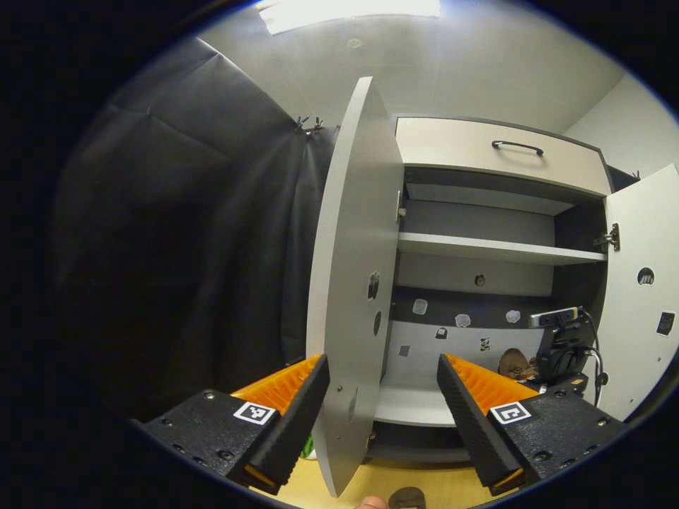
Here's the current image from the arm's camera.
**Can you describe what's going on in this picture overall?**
A fisheye view looks past two black gripper fingers with orange inner parts toward a light-coloured cabinet with a drawer above and its doors swung open. The shelves are mostly bare, with several small stickers on the inside, and a device with cables sits near the right door. Black sheeting covers the left side, and a bright light shines from the ceiling.

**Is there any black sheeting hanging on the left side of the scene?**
Yes, a large black sheet hangs on the left.

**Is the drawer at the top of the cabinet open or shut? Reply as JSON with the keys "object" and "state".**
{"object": "top drawer", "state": "shut"}

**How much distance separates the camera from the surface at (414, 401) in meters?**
0.437 m

